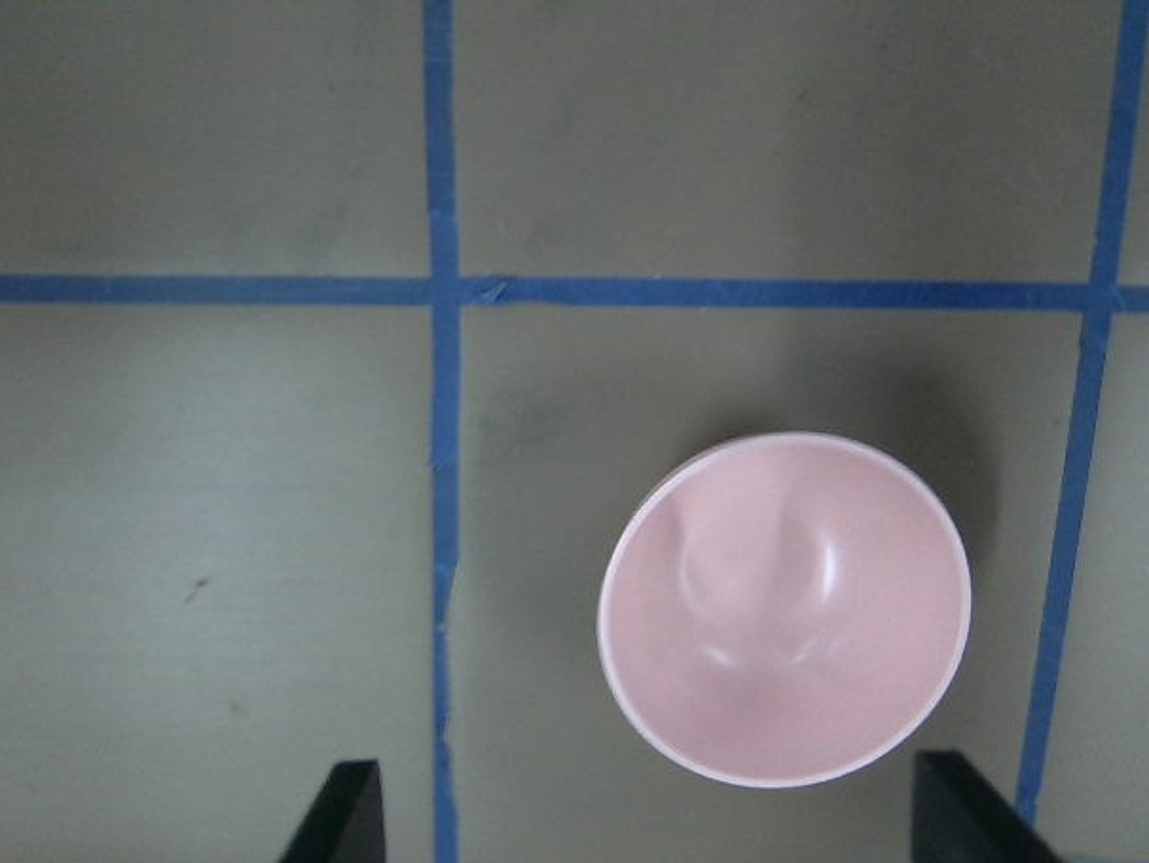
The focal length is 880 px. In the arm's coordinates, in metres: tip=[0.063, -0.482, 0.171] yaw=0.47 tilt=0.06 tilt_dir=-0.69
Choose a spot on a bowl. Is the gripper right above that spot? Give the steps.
Bowl: pixel (785, 602)
Spot straight below the gripper: (607, 579)
Error right in the picture ≈ 0.068 m
Error up in the picture ≈ -0.023 m
Picture right, in the arm's axes = (cos(yaw), sin(yaw)) = (cos(0.47), sin(0.47)) = (0.892, 0.453)
Picture up, in the arm's axes = (-sin(yaw), cos(yaw)) = (-0.453, 0.892)
Move = error right × picture right + error up × picture up = 0.068 × (0.892, 0.453) + (-0.023) × (-0.453, 0.892) = (0.071, 0.010) m
New position = tip + move = (0.063, -0.482) + (0.071, 0.010) = (0.134, -0.472) m
Distance to move = √(0.071² + 0.010²) = 0.072 m
Lined up (within 0.02 m)? 0.072 ≥ 0.02, so no
